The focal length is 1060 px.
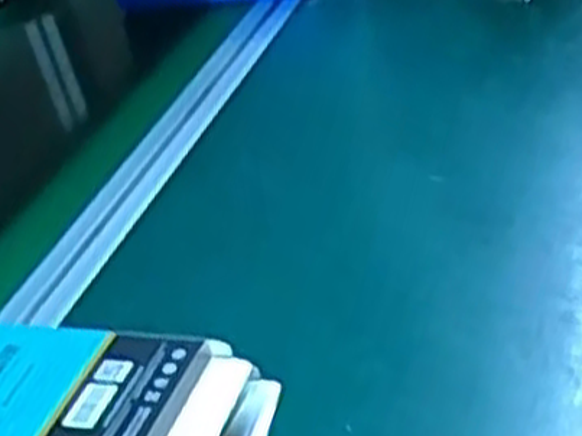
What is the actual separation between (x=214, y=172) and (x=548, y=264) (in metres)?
0.314

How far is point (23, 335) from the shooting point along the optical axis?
0.505 m

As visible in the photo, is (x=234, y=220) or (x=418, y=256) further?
(x=234, y=220)

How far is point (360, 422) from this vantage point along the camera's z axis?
1.541 ft

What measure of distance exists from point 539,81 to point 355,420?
0.353 meters

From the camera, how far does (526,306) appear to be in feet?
1.682

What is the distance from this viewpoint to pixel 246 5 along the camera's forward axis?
3.062 ft

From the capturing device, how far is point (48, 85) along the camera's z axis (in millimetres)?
1235

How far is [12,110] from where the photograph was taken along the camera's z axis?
125.6 cm

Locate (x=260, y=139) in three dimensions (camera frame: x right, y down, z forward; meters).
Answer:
(-0.023, -0.059, 0.805)

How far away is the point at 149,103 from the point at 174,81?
0.142ft

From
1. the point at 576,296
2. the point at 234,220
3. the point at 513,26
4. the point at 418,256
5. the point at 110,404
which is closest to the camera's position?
the point at 110,404

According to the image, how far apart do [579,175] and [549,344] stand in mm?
139

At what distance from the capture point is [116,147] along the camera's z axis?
1107 millimetres

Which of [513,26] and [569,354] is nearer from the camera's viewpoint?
[569,354]

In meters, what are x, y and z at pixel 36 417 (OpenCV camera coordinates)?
(-0.106, 0.084, 0.456)

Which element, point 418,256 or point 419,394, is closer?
point 419,394

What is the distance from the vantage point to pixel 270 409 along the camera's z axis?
48.8 cm

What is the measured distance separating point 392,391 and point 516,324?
0.076m

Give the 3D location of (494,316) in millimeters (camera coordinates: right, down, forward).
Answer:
(99, 48, 511)

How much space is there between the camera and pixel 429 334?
503mm

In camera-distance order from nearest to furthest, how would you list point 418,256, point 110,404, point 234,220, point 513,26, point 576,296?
point 110,404, point 576,296, point 418,256, point 234,220, point 513,26

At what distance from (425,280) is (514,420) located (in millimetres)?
114
